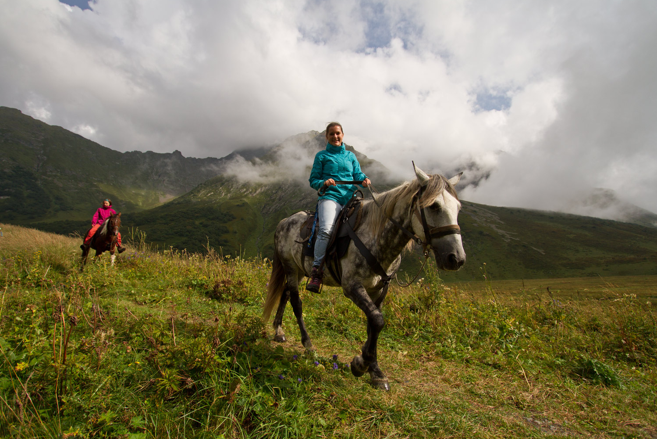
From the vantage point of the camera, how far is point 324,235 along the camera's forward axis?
4.57 m

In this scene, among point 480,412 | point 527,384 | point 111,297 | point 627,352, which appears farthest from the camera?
point 111,297

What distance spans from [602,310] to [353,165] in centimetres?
665

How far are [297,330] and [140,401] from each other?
3.90m

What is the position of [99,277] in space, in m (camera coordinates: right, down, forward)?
(-5.82, 1.48, 7.37)

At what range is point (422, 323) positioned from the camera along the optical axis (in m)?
6.38

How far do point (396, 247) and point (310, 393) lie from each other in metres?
2.09

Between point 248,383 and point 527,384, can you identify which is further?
point 527,384

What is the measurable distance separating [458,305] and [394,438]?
16.6 ft

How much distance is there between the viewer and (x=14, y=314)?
11.7ft

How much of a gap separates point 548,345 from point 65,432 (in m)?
6.92

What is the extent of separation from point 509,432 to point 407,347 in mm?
2608

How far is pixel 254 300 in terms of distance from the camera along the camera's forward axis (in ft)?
26.5

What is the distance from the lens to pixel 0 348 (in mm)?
2553

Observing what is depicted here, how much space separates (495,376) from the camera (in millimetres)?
4350

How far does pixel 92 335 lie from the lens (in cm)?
351

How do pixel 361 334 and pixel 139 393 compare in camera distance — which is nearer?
pixel 139 393

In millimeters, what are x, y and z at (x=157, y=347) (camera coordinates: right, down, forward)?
(-1829, 1362, 3098)

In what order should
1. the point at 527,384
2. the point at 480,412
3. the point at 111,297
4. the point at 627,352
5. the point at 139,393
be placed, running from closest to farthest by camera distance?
the point at 139,393
the point at 480,412
the point at 527,384
the point at 627,352
the point at 111,297

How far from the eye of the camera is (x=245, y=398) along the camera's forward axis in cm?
279

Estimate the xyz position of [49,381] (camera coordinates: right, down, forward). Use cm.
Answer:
(-238, 139, 250)

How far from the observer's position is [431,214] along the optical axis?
3.55 metres
